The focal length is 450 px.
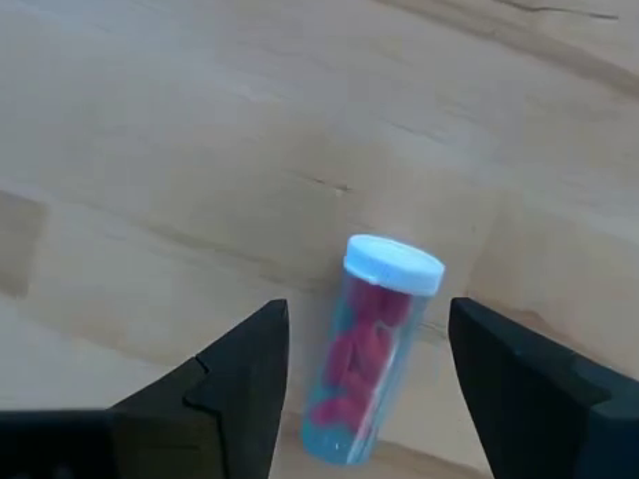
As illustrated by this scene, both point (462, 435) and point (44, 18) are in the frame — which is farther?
point (462, 435)

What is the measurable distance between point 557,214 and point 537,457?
0.270 feet

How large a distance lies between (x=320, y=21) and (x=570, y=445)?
112mm

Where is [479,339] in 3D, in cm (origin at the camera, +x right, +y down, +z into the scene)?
(3.2, 2.0, 8.7)

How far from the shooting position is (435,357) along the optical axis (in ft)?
0.461

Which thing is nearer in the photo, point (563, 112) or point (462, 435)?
point (563, 112)

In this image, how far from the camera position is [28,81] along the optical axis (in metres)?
0.128

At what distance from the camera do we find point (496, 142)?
0.413 ft

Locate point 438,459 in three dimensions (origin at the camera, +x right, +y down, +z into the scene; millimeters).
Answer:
(40, 74, 148)

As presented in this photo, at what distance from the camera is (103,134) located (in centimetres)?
13.0

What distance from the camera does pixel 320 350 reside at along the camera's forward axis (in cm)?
14.1

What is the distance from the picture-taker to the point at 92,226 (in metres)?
0.136

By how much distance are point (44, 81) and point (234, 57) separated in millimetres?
54

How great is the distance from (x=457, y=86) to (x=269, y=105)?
0.174 ft

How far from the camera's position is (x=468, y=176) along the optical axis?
0.128 m

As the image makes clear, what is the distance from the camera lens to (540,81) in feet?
0.400

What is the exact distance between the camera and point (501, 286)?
135 mm

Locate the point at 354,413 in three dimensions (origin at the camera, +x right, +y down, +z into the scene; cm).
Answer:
(1.0, 5.0, 12.8)

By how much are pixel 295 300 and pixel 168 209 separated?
4.7 centimetres

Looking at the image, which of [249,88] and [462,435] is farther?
[462,435]

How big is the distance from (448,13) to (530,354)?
0.092m
